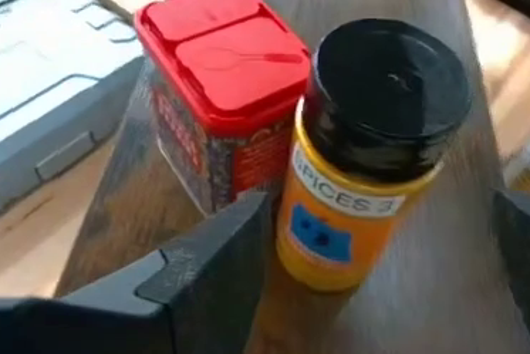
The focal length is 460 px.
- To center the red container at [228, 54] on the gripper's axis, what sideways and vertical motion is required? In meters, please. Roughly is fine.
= 0.05 left / 0.03 up
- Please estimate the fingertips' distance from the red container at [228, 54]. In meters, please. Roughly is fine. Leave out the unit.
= 0.08
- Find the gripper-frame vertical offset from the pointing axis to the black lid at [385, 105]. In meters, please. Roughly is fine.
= 0.02 up
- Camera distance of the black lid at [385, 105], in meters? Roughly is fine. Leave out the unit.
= 0.11
